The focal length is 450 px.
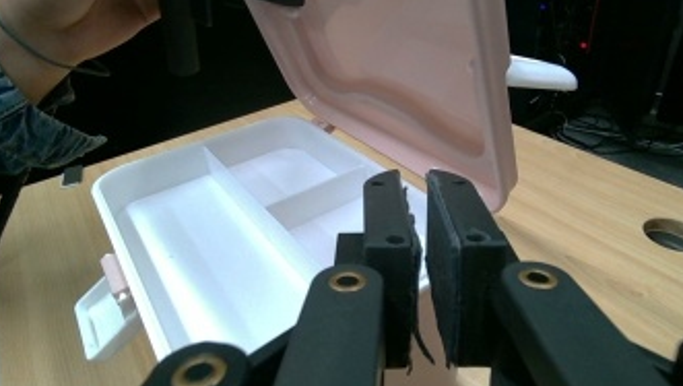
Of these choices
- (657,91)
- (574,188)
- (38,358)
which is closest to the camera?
(38,358)

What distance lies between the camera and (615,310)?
1.092ft

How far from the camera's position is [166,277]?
0.263 metres

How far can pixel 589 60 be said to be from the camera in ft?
6.246

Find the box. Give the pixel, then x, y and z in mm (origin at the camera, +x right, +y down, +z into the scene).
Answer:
(197, 238), at (-90, 28, 290)

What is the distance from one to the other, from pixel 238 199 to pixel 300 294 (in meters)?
0.094

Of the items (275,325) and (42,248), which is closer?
(275,325)

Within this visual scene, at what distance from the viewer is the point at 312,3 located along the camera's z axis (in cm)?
28.3

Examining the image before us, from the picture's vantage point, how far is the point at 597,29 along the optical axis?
1.852 meters

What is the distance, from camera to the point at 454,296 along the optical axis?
77mm

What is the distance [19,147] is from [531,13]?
5.488 feet

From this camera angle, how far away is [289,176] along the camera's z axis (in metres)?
0.338

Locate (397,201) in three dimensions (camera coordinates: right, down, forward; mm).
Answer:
(12, 2, 96)

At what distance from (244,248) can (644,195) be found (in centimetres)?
41.5

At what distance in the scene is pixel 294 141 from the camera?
1.206ft

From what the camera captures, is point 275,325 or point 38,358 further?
point 38,358

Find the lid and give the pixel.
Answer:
[395,42]

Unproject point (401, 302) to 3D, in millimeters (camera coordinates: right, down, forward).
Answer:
(10, 19, 77)

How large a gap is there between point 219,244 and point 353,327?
0.774 feet
